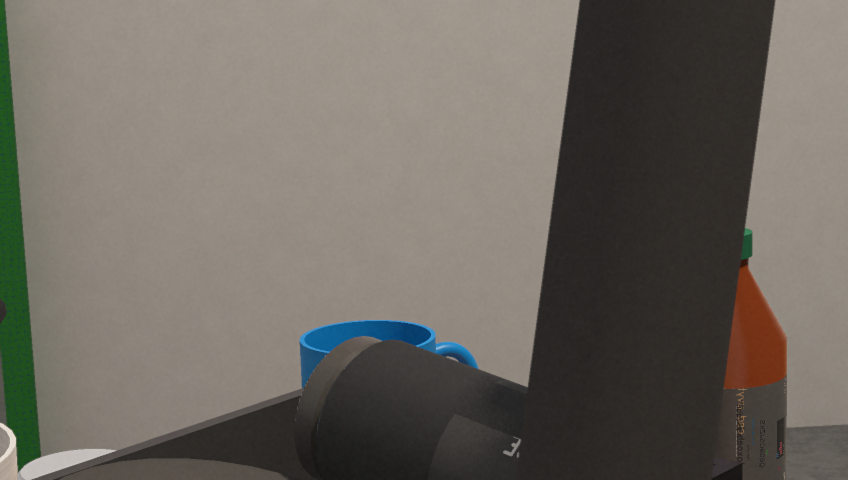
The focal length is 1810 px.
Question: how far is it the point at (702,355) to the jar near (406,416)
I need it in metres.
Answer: 0.37 m

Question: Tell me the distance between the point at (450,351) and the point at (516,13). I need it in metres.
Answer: 2.85 m

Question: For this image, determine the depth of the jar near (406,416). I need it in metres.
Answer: 0.83 m

